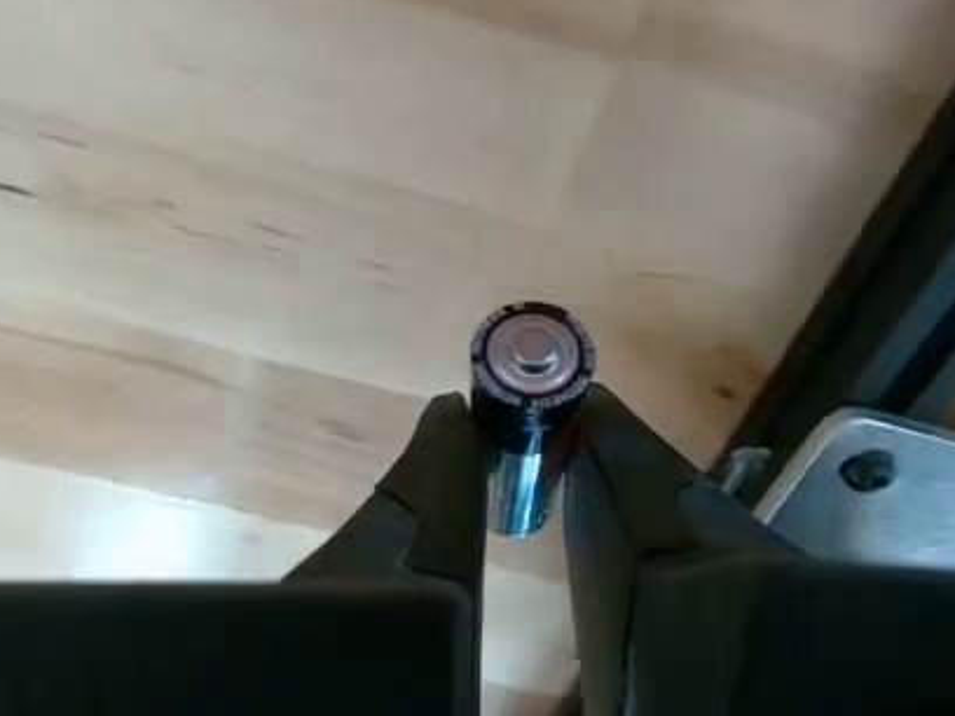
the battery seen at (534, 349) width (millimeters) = 12
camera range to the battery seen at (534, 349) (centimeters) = 9.1
